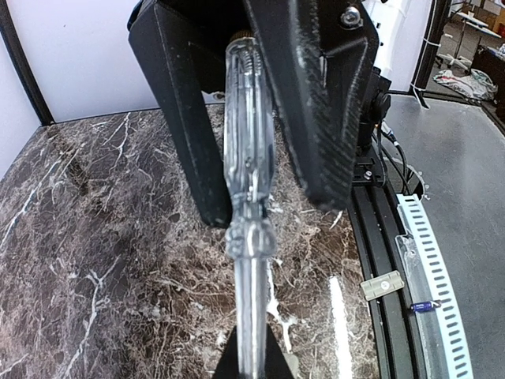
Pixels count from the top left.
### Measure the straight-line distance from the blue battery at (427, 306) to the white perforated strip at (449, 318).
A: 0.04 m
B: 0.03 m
A

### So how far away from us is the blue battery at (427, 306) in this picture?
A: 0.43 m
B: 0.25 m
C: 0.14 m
B

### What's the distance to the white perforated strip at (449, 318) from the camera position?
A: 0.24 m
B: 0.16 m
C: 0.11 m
A

